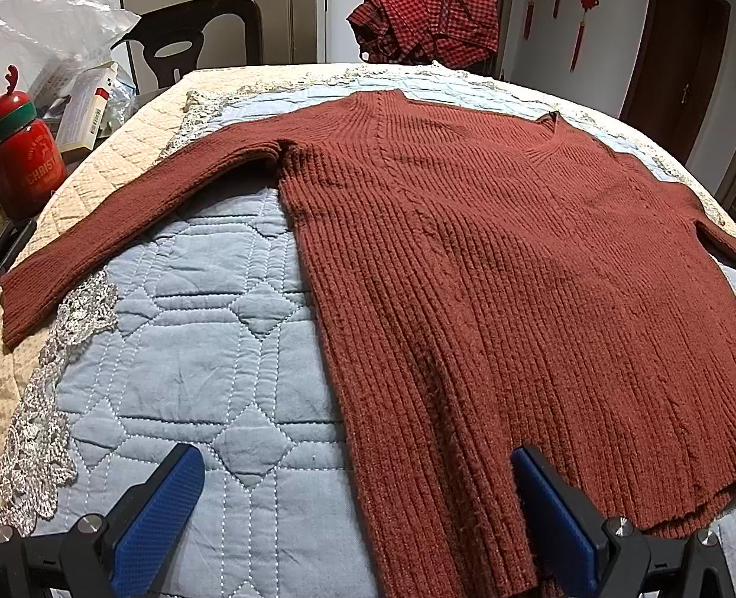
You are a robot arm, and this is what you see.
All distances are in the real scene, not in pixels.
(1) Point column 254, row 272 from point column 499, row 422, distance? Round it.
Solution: About 12cm.
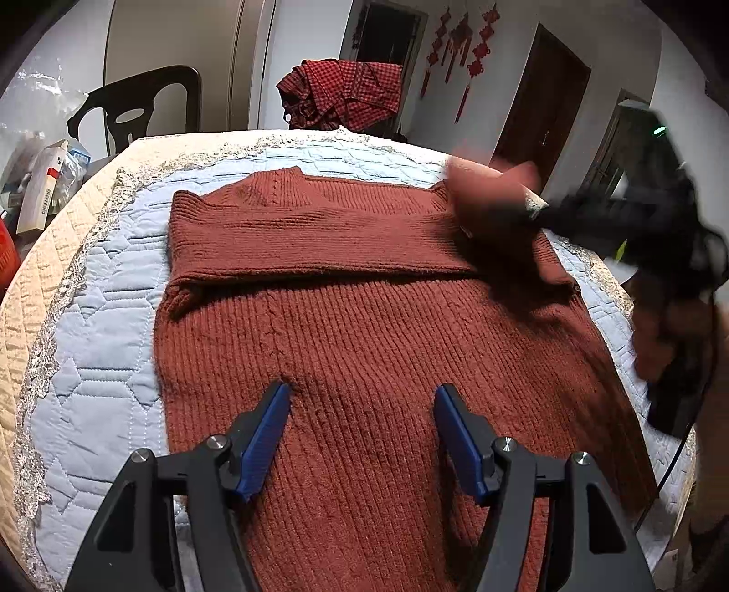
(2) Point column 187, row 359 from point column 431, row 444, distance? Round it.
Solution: About 11cm.
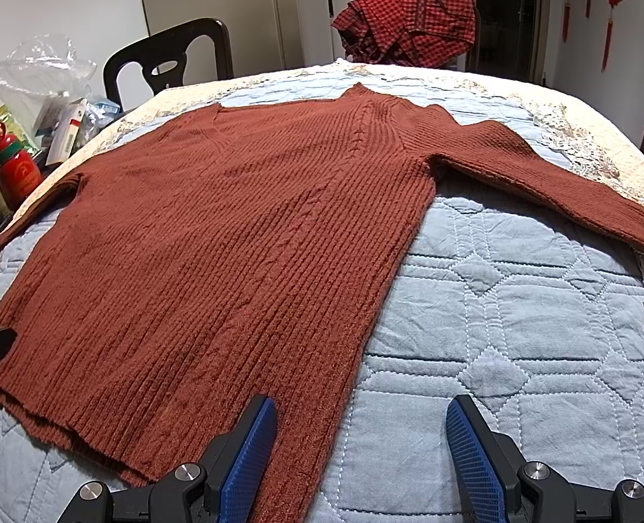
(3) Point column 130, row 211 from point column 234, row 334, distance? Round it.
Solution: About 16cm.
